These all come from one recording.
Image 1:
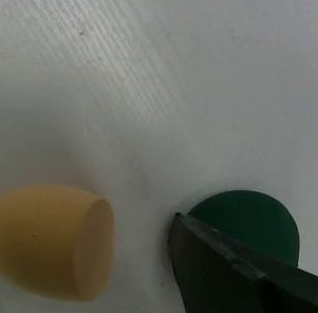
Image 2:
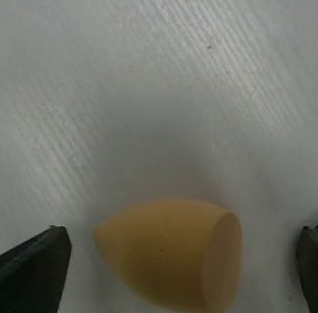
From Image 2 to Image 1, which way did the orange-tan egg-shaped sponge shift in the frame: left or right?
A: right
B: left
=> B
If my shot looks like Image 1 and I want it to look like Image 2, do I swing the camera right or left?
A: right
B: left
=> B
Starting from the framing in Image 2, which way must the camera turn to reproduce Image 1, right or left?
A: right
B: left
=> A
